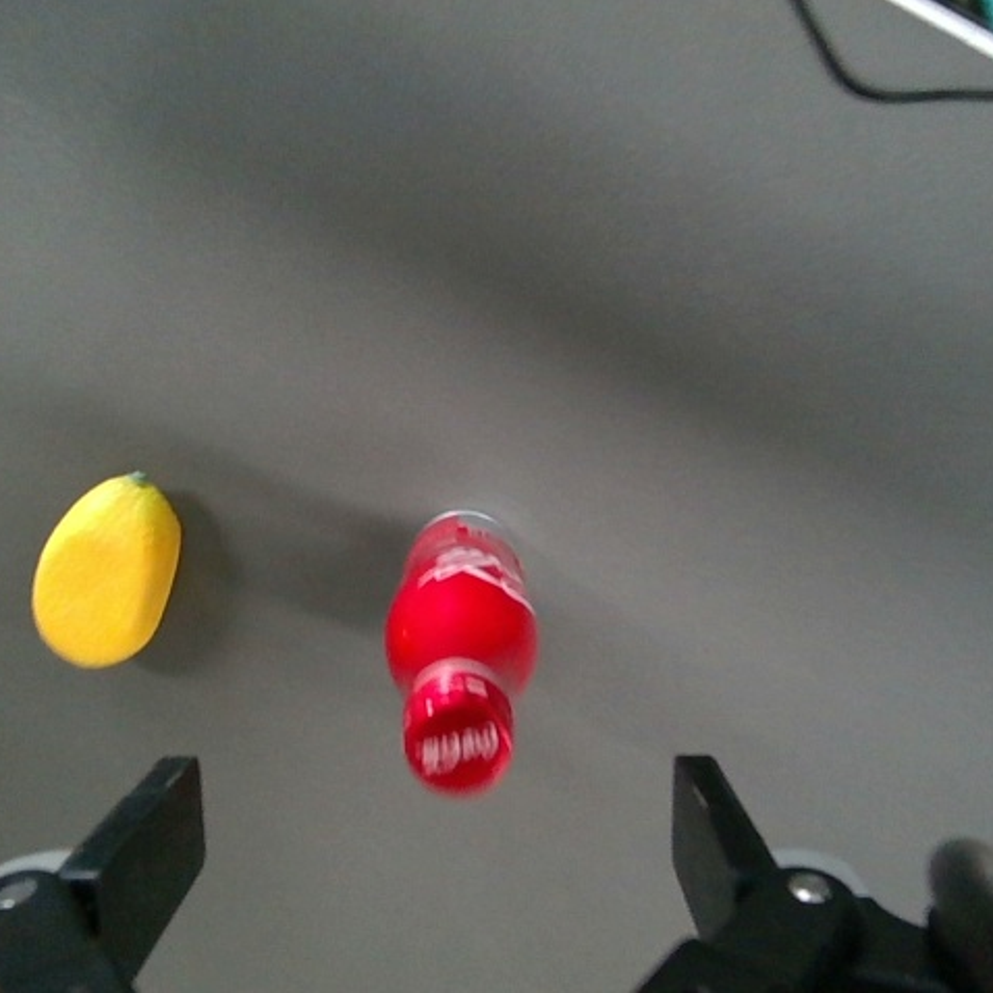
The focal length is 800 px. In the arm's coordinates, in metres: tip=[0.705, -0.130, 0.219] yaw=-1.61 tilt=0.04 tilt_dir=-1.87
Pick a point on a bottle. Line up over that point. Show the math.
Bottle: at (460, 632)
Where the gripper would land: (434, 680)
Offset right in the picture ≈ 0.007 m
Offset up in the picture ≈ 0.002 m
Picture right, in the arm's axes = (cos(yaw), sin(yaw)) = (cos(-1.61), sin(-1.61)) = (-0.039, -0.999)
Picture up, in the arm's axes = (-sin(yaw), cos(yaw)) = (0.999, -0.039)
Move = offset right × picture right + offset up × picture up = 0.007 × (-0.039, -0.999) + 0.002 × (0.999, -0.039) = (0.002, -0.007) m
Goal = tip + move = (0.705, -0.130) + (0.002, -0.007) = (0.707, -0.137) m
Length of the move = √(0.002² + (-0.007)²) = 0.007 m
Already lined up (within 0.02 m)? 0.007 < 0.02, so yes
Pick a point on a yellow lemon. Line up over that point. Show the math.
Yellow lemon: at (111, 574)
Where the gripper would land: (434, 680)
Offset right in the picture ≈ -0.131 m
Offset up in the picture ≈ 0.002 m
Picture right, in the arm's axes = (cos(yaw), sin(yaw)) = (cos(-1.61), sin(-1.61)) = (-0.039, -0.999)
Picture up, in the arm's axes = (-sin(yaw), cos(yaw)) = (0.999, -0.039)
Move = offset right × picture right + offset up × picture up = -0.131 × (-0.039, -0.999) + 0.002 × (0.999, -0.039) = (0.007, 0.131) m
Goal = tip + move = (0.705, -0.130) + (0.007, 0.131) = (0.712, 0.001) m
Length of the move = √(0.007² + 0.131²) = 0.131 m
Already lined up (within 0.02 m)? 0.131 ≥ 0.02, so no
